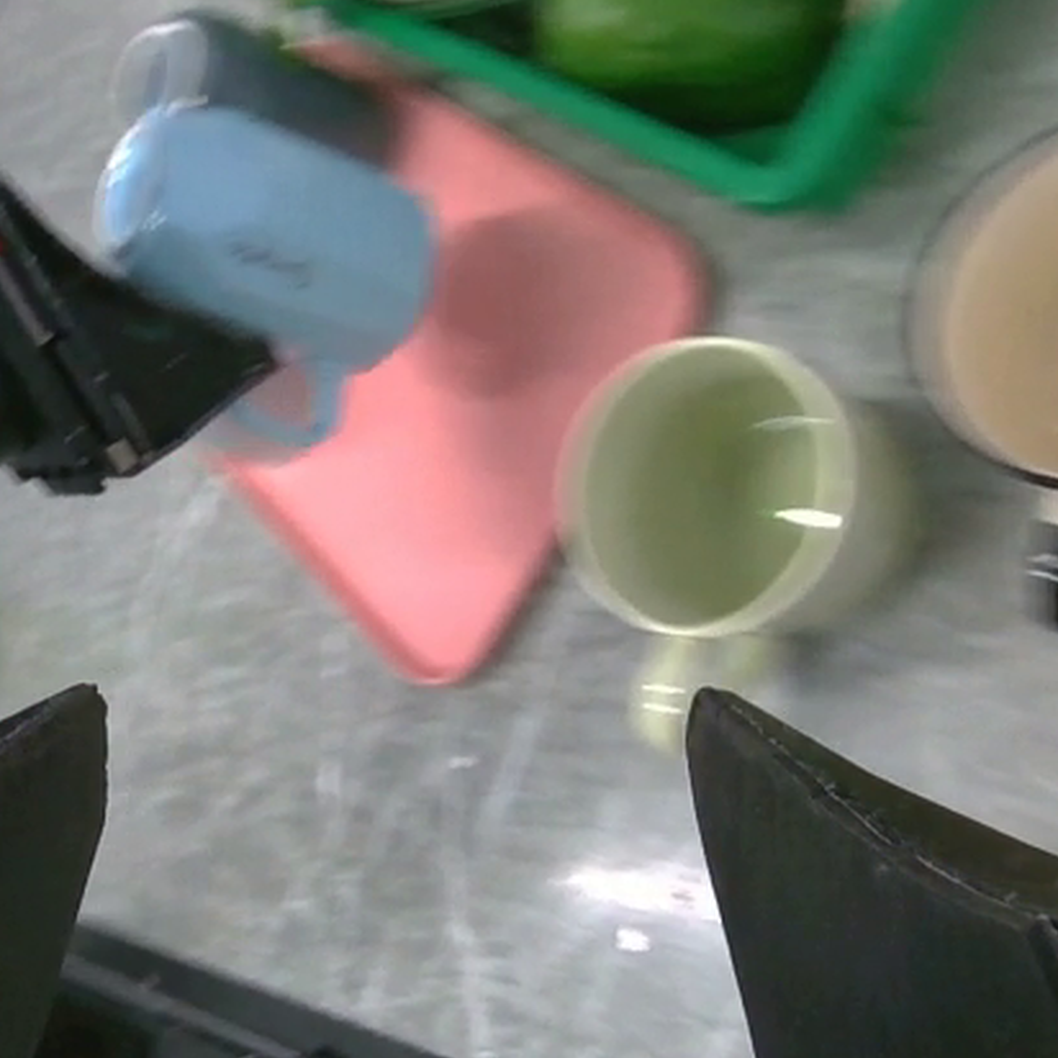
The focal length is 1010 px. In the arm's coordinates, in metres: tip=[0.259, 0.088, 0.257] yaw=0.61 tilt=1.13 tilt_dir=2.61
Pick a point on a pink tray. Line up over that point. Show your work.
Pink tray: at (478, 476)
Going straight down, the gripper lands at: (921, 693)
Gap right in the picture ≈ -0.181 m
Gap up in the picture ≈ 0.095 m
Picture right, in the arm's axes = (cos(yaw), sin(yaw)) = (cos(0.61), sin(0.61)) = (0.820, 0.573)
Picture up, in the arm's axes = (-sin(yaw), cos(yaw)) = (-0.573, 0.820)
Move = gap right × picture right + gap up × picture up = -0.181 × (0.820, 0.573) + 0.095 × (-0.573, 0.820) = (-0.203, -0.026) m
Target = tip + move = (0.259, 0.088) + (-0.203, -0.026) = (0.056, 0.062) m
Length of the move = √((-0.203)² + (-0.026)²) = 0.205 m
Lined up before the move (within 0.02 m)? 0.205 ≥ 0.02, so no
